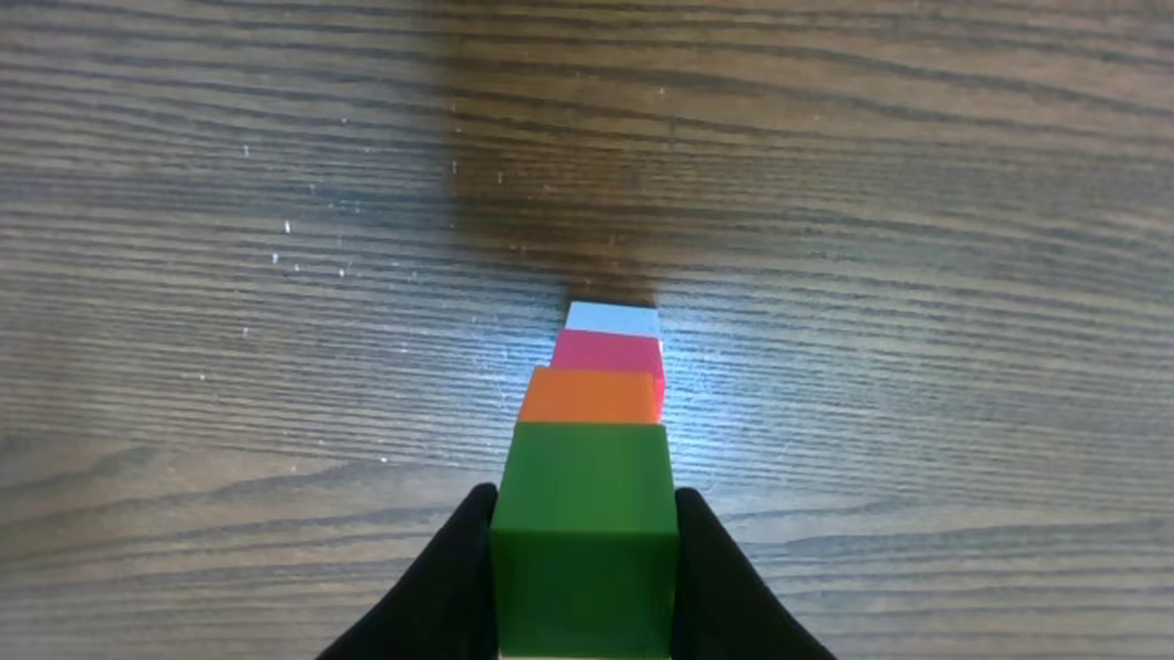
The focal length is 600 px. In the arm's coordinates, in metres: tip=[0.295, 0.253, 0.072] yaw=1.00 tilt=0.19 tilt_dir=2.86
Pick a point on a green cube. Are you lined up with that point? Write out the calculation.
Green cube: at (586, 486)
Spot straight below the gripper: (585, 520)
Error right in the picture ≈ 0.000 m
Error up in the picture ≈ 0.012 m
Picture right, in the arm's axes = (cos(yaw), sin(yaw)) = (cos(1.00), sin(1.00)) = (0.540, 0.841)
Picture up, in the arm's axes = (-sin(yaw), cos(yaw)) = (-0.841, 0.540)
Move = error right × picture right + error up × picture up = 0.000 × (0.540, 0.841) + 0.012 × (-0.841, 0.540) = (-0.010, 0.006) m
Target = tip + move = (0.295, 0.253) + (-0.010, 0.006) = (0.285, 0.259) m
Distance to move = √((-0.010)² + 0.006²) = 0.012 m
Lined up (within 0.02 m)? 0.012 < 0.02, so yes
